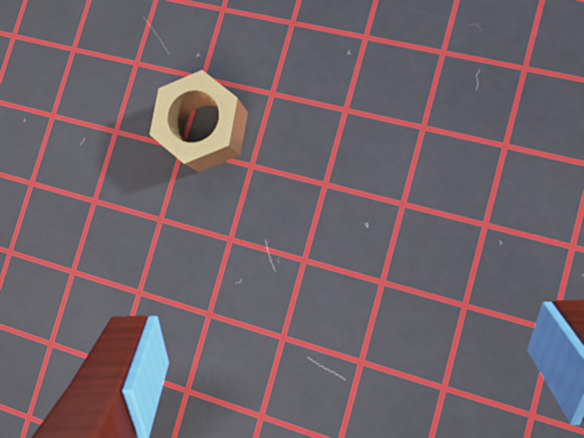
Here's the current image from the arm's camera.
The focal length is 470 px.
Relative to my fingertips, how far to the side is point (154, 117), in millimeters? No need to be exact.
left: 52
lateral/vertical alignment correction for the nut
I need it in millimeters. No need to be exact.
left: 46, then up: 19
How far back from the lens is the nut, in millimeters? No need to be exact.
150
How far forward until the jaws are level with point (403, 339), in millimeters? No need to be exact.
34
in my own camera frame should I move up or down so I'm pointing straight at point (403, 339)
down
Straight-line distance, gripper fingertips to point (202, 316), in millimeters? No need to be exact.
71
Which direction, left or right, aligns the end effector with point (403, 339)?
right
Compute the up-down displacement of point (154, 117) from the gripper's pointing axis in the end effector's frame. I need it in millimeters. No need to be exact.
up: 19
